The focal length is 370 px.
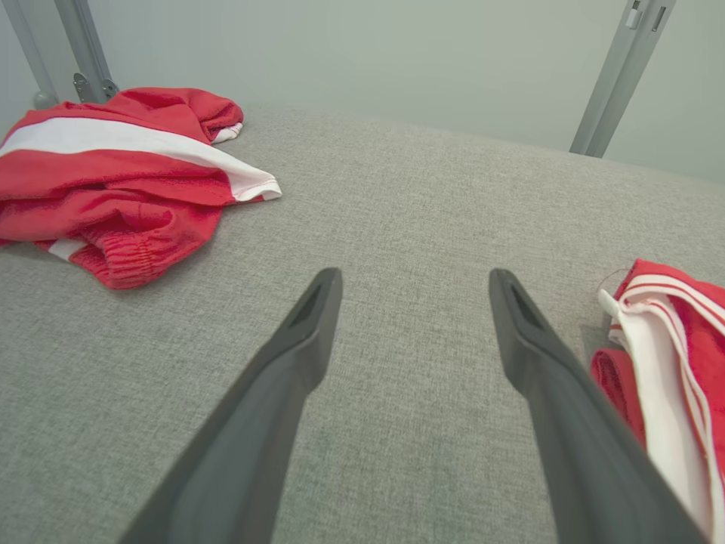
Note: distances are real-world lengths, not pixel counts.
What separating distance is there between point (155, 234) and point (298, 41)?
55.4 cm

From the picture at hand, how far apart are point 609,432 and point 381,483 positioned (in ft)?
0.315

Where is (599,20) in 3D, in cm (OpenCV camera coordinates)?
(34.1, -36.6, 47.8)

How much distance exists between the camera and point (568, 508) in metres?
0.059

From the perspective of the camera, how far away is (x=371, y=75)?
0.610 metres

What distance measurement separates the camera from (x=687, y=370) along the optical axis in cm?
12.3

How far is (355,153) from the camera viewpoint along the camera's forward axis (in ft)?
0.994

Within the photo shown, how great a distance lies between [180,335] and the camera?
173 mm

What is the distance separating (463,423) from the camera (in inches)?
5.78

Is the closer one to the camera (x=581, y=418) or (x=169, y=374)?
(x=581, y=418)

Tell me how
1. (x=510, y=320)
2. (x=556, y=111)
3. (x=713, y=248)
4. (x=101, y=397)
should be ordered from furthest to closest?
(x=556, y=111), (x=713, y=248), (x=101, y=397), (x=510, y=320)

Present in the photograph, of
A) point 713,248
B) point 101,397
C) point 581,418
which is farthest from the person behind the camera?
point 713,248

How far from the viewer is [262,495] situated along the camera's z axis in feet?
0.214

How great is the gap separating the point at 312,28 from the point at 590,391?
2.208ft

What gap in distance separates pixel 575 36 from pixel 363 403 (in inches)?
24.32

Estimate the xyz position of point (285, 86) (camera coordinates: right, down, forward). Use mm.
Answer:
(-135, -328, 659)

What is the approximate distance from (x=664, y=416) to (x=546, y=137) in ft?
1.959

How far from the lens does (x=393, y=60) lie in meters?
0.586

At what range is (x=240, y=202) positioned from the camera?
240 mm

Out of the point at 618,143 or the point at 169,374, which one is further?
the point at 618,143

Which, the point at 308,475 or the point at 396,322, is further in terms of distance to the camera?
the point at 396,322

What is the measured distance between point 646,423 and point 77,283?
0.846ft

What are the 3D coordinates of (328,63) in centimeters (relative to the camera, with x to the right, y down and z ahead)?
(-5.5, -34.8, 61.5)
